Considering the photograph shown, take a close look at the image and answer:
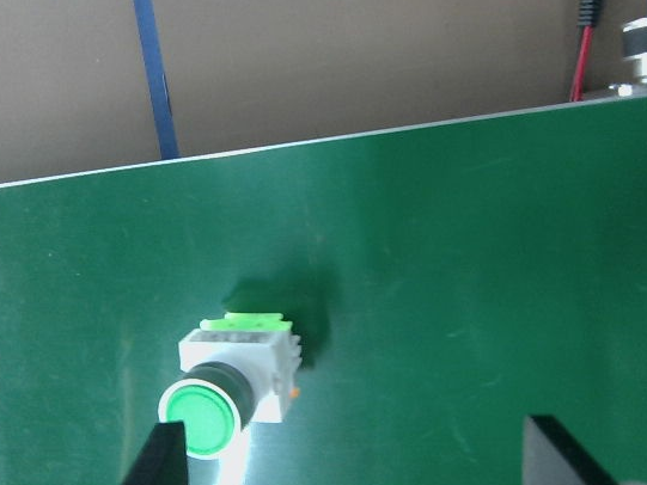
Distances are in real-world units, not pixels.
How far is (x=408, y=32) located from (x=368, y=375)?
161mm

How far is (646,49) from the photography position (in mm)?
209

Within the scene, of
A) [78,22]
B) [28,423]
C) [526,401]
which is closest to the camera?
[526,401]

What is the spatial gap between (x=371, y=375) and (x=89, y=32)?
232 mm

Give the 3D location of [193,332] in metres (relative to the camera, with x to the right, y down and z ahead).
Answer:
(-0.051, 0.035, 0.217)

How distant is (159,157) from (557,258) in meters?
0.21

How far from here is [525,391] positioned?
21.6cm

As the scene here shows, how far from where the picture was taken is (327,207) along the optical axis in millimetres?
219

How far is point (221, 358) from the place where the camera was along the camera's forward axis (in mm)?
205

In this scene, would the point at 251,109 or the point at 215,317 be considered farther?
the point at 251,109

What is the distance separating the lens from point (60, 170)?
31.3cm

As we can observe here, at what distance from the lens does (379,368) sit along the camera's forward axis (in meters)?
0.23

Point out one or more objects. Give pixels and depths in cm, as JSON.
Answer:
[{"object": "button", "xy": [229, 386], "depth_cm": 19.1}]

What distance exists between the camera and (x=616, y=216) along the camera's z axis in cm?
19.9

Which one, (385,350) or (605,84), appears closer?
(385,350)

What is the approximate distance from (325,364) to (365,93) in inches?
5.24

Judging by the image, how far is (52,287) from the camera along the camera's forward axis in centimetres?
25.1

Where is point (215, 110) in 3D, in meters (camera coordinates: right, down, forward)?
(-0.057, -0.070, 0.289)
